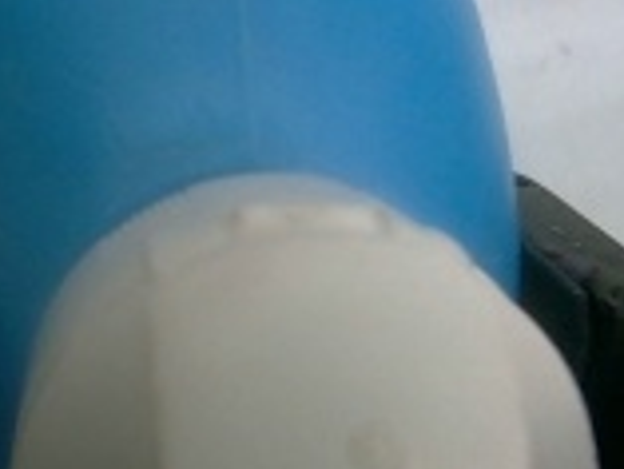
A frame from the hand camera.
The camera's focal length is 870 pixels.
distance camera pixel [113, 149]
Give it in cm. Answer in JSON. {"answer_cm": 6.9}
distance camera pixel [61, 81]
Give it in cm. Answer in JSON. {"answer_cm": 7.0}
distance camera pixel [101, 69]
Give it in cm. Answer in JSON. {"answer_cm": 7.0}
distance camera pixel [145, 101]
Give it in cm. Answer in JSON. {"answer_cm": 7.0}
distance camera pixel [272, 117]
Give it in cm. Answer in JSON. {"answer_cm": 7.1}
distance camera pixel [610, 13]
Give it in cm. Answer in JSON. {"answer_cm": 47.4}
